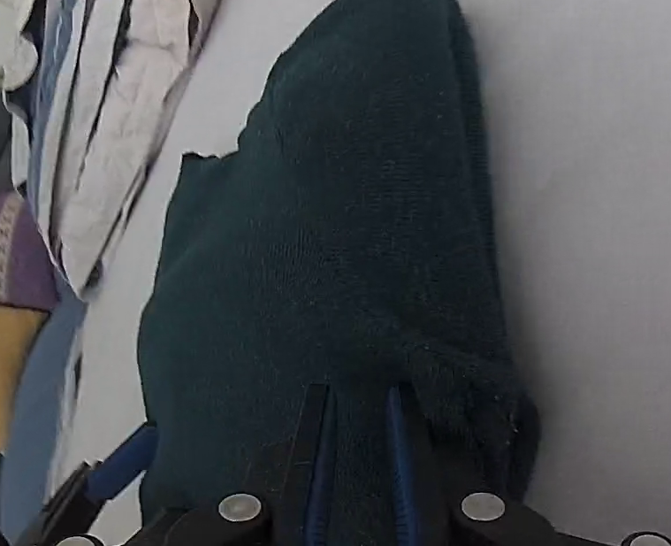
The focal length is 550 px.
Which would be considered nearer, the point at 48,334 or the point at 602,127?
the point at 602,127

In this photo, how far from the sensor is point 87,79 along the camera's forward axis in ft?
2.577

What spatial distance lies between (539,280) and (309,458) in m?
0.072

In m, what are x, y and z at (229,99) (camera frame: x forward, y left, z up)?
(0.490, 0.100, 0.161)

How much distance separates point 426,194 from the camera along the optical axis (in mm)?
136

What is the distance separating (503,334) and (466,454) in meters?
0.035

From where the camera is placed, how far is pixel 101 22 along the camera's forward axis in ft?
2.322

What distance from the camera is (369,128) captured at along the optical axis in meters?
0.148

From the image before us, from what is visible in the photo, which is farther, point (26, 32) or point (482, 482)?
point (26, 32)

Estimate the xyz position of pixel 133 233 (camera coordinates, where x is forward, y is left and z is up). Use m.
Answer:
(0.792, 0.304, 0.059)

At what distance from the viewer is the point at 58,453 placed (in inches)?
38.81

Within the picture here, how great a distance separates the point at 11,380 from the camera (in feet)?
4.123

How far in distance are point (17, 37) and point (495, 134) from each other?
1037mm

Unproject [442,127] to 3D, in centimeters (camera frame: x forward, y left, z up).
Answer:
(14.0, -2.8, 3.8)

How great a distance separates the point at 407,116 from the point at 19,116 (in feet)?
3.657

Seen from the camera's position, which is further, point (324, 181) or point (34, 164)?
point (34, 164)

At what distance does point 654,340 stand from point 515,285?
1.73 inches

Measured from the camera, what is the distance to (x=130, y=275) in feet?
2.350

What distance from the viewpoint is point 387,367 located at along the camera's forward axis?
0.407 ft

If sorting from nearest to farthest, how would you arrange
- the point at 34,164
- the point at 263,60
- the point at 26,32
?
1. the point at 263,60
2. the point at 26,32
3. the point at 34,164

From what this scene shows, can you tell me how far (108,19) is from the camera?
0.699m

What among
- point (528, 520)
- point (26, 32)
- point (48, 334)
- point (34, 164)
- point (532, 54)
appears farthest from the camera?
point (48, 334)
